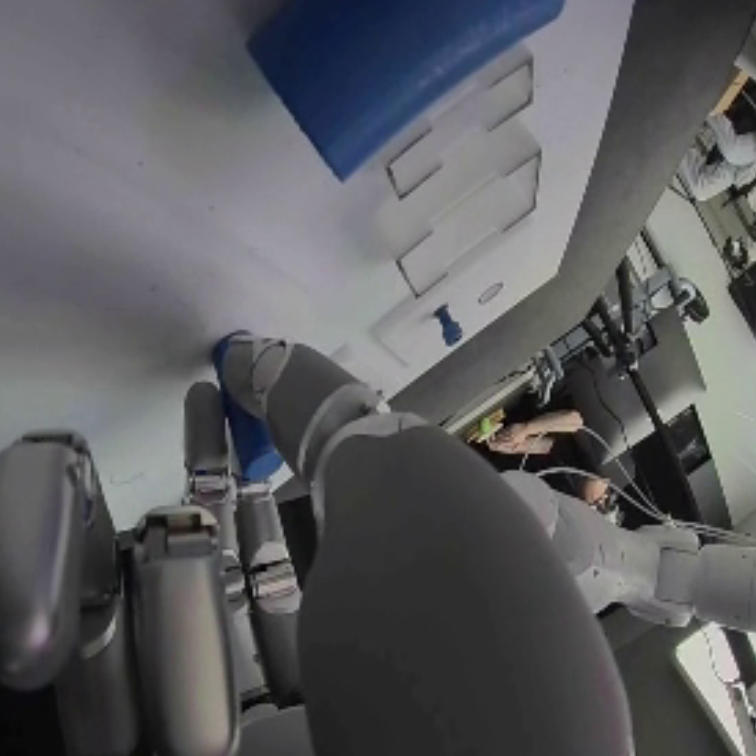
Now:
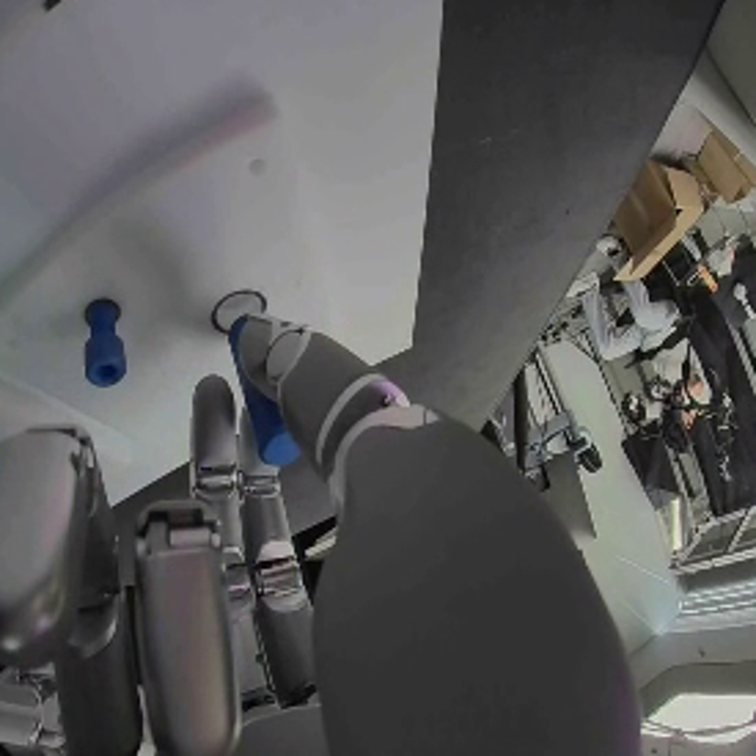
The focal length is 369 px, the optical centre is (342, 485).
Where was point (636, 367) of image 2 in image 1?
[733, 205]
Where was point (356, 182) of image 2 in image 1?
[548, 221]
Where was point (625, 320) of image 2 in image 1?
[714, 157]
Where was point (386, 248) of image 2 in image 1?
[554, 238]
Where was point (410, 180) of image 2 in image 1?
[571, 210]
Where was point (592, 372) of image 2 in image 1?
[689, 215]
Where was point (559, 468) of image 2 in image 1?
[665, 323]
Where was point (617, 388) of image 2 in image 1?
[717, 230]
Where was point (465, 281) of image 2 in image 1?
[589, 231]
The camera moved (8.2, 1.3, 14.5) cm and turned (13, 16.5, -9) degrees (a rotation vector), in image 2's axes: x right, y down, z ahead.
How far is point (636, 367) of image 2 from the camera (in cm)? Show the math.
Match in image 1: (733, 205)
Lens distortion: too large to triangulate
Estimated depth ≈ 235.7 cm
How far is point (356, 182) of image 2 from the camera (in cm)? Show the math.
Match in image 1: (548, 221)
Lens distortion: too large to triangulate
Estimated depth ≈ 11.0 cm
